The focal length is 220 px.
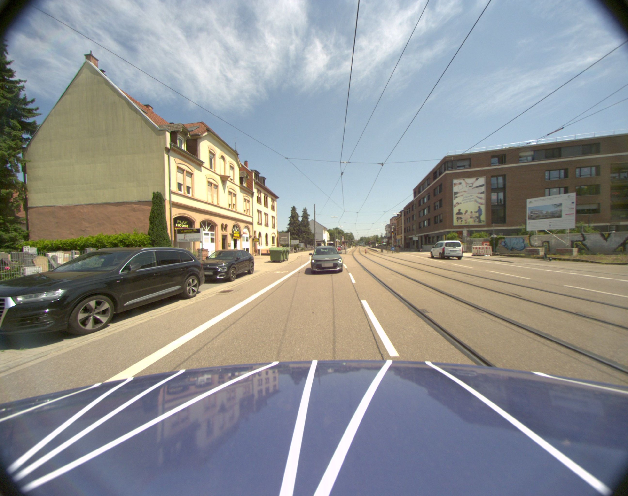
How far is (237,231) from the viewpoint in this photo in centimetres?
2780

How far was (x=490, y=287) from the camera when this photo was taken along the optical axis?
7740 millimetres

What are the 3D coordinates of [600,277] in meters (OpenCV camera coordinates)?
(12.57, 1.18, 9.70)

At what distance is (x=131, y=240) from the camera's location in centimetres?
1532

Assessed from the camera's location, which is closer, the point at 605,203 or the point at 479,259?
the point at 479,259

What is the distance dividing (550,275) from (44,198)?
3420 centimetres

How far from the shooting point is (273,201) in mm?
41866

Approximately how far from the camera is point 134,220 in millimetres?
16780

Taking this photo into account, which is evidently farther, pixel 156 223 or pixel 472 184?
pixel 472 184

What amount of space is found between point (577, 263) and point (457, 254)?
690 cm

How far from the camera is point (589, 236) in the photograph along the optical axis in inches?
730

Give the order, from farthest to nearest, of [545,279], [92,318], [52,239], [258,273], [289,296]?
1. [52,239]
2. [258,273]
3. [545,279]
4. [289,296]
5. [92,318]

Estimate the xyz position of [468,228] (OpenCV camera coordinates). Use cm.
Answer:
(2730, -394, 3918)

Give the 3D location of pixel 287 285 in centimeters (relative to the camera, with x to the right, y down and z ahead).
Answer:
(-125, 156, 988)

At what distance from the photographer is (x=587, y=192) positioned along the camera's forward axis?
3472 cm

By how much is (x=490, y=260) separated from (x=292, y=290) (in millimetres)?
18248

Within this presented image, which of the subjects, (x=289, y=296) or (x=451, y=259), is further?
(x=451, y=259)

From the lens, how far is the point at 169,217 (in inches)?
660

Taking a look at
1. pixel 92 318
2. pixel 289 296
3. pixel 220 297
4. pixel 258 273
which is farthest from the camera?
pixel 258 273

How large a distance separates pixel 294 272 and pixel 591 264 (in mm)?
18546

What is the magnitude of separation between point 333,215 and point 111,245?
44.8 m

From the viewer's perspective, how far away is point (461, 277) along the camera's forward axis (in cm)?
979

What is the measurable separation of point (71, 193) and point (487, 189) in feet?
176
